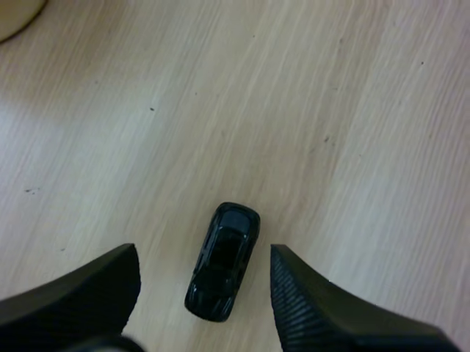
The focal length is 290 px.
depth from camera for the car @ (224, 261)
Looks like 15.4 cm.
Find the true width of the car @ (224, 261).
roughly 2.7 cm
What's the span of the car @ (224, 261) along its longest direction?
Looks like 6.5 cm.
